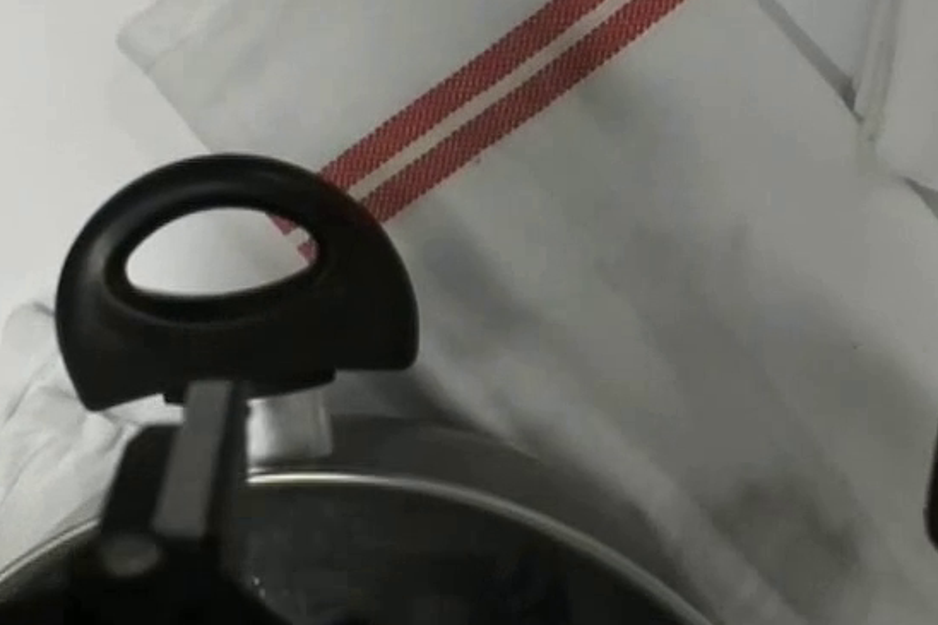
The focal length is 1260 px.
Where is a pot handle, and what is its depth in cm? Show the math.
Location: (314, 324)
Edge pixels: (58, 290), (400, 260)
Apparent span = √((400 - 58)² + (290 - 260)²) = 343 px
Actual span ≈ 7.7 cm
Depth = focal length · actual span / apparent span = 1260 · 7.7 / 343 = 28.3 cm
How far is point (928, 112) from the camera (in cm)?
36.8
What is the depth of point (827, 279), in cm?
37.6
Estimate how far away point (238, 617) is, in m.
0.107
